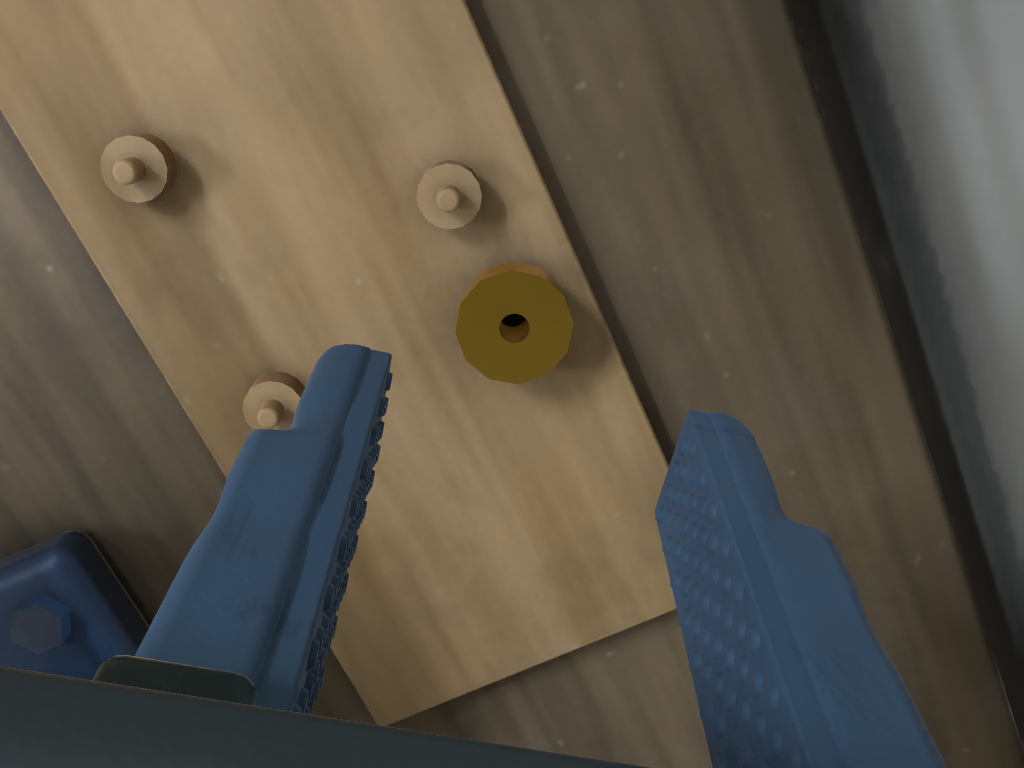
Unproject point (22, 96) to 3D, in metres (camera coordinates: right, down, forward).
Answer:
(-0.104, -0.061, 0.205)

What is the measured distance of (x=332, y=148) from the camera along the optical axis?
210mm

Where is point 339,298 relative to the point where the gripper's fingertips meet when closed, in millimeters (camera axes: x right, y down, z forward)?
(-42, -28, 68)

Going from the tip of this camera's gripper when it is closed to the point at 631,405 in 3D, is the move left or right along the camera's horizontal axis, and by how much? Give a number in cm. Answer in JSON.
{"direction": "right", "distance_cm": 2.6}

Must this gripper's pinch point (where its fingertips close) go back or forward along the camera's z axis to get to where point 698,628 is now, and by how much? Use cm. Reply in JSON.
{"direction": "back", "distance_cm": 2.8}

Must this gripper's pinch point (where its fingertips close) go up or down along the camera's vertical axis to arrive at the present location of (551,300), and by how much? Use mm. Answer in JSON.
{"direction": "up", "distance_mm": 26}

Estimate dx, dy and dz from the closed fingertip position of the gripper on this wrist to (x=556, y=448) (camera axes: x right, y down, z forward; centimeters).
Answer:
(0.8, 0.8, 8.2)

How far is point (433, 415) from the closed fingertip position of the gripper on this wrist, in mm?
81

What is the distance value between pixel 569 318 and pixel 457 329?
25 millimetres

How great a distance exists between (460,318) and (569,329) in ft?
0.079

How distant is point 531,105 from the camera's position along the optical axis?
216 mm

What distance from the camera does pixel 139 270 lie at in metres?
0.218

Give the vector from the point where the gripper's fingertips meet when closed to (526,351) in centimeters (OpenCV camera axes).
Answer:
(0.1, -1.5, 6.0)

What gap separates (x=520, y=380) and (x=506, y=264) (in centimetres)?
2.6

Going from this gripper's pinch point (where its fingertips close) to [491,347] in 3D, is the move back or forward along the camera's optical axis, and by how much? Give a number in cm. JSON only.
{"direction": "forward", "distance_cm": 6.0}

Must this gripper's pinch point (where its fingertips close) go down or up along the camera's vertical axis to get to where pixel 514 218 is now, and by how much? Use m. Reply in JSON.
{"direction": "up", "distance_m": 0.045}

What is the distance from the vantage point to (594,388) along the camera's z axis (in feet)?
0.754

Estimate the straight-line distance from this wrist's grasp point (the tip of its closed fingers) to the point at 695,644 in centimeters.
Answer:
4.3

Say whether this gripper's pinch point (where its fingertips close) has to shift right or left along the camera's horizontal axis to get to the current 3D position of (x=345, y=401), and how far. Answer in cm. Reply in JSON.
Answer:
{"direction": "left", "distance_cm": 2.5}

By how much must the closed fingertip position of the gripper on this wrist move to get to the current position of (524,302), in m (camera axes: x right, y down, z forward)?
(0.000, -0.026, 0.057)
